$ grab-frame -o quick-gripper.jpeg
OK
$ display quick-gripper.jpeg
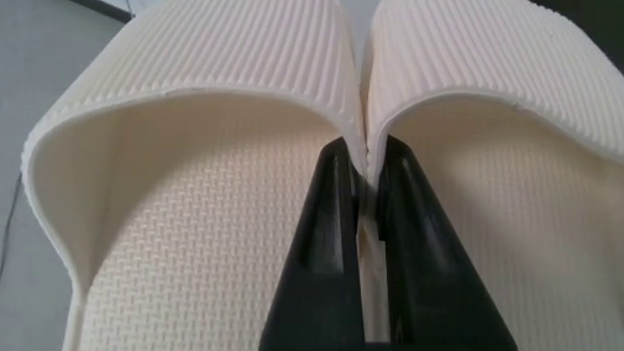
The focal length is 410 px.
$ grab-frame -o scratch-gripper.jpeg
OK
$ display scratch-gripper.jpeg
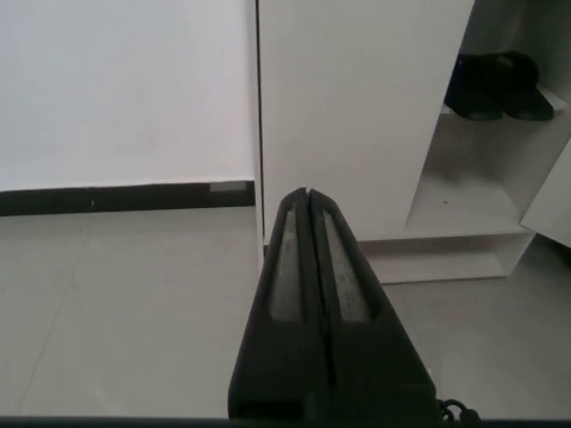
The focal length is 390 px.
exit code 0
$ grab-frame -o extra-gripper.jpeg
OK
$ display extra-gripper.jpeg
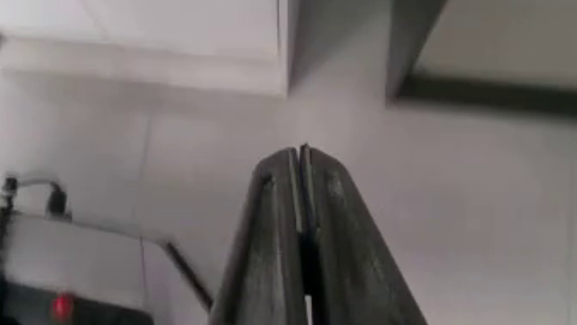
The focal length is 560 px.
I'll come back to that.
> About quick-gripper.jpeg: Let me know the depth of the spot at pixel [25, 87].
144.8 cm
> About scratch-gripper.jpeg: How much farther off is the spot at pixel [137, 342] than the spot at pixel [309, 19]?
25.4 cm
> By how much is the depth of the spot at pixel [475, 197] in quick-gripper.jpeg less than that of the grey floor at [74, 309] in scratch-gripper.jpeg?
54.2 cm
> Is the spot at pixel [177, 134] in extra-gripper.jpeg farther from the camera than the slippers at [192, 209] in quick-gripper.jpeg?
Yep
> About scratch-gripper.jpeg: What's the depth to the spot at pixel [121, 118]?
79.7 cm
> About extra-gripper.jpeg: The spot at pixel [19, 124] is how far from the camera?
91.3 cm
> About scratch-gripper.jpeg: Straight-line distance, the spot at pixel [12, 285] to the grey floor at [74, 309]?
16.1 cm
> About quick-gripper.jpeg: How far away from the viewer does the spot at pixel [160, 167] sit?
22.3 cm
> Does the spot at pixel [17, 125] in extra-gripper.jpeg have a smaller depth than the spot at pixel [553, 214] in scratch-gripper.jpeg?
Nope
